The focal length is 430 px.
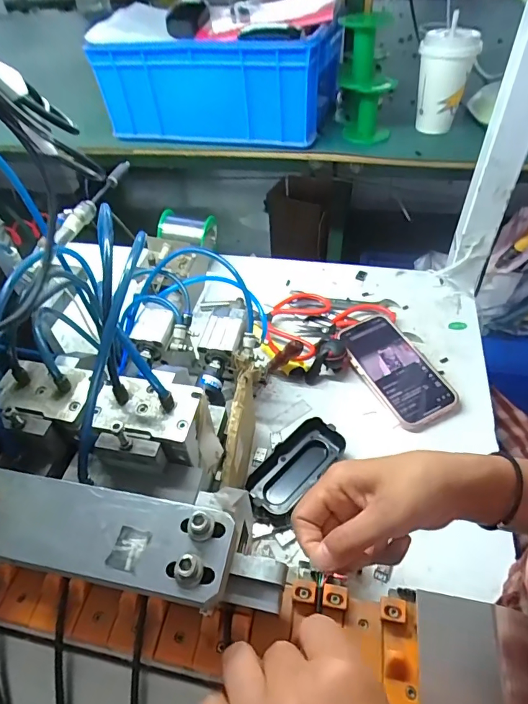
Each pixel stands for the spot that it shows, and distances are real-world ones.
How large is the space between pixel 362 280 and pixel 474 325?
0.165 meters

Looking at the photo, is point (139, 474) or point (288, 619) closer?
point (288, 619)

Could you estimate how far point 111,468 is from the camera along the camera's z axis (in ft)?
0.918

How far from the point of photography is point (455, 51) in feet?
1.822

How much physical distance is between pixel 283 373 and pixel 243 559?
1.015ft

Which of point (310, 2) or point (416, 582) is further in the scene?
point (310, 2)

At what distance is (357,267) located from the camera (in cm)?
65.1

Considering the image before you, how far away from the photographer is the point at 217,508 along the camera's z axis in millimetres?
213

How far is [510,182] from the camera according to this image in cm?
49.7

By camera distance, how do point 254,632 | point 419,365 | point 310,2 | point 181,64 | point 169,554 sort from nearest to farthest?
point 169,554, point 254,632, point 419,365, point 181,64, point 310,2

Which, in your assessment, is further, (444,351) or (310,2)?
(310,2)

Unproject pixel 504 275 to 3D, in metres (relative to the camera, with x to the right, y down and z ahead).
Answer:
(0.476, -0.150, 0.855)

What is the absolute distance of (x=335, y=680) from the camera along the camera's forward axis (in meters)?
0.157

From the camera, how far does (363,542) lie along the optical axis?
0.828 ft

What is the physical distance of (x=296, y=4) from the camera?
707 millimetres

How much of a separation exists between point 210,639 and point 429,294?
518mm

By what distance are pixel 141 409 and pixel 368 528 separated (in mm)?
159

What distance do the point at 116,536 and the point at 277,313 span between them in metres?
0.416

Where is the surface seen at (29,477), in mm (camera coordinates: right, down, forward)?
(-125, 67, 229)

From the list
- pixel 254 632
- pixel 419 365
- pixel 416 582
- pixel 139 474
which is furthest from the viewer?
pixel 419 365

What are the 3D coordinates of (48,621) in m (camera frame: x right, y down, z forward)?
(-0.127, 0.159, 0.254)

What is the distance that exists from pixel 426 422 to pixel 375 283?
0.800ft

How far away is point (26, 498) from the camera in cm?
22.3
